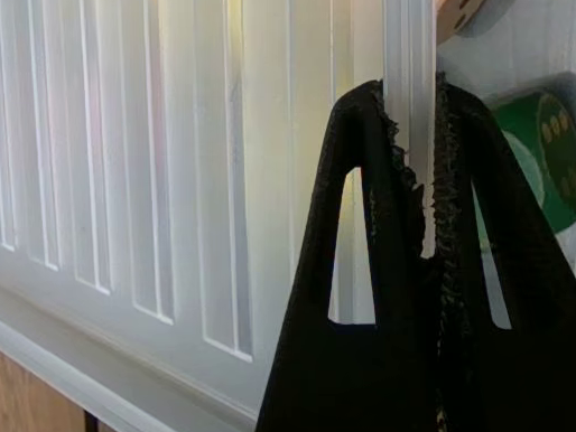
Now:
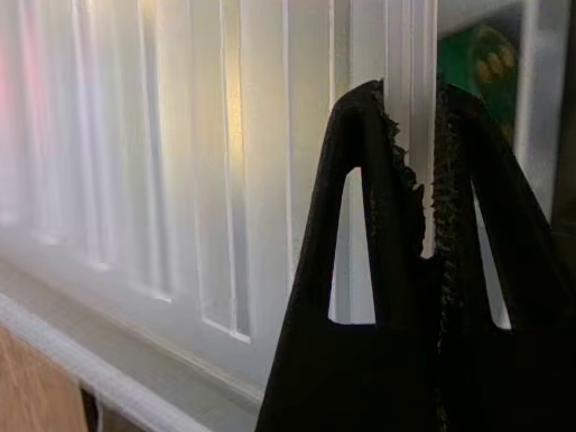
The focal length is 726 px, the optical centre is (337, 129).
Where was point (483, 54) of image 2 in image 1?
[545, 117]
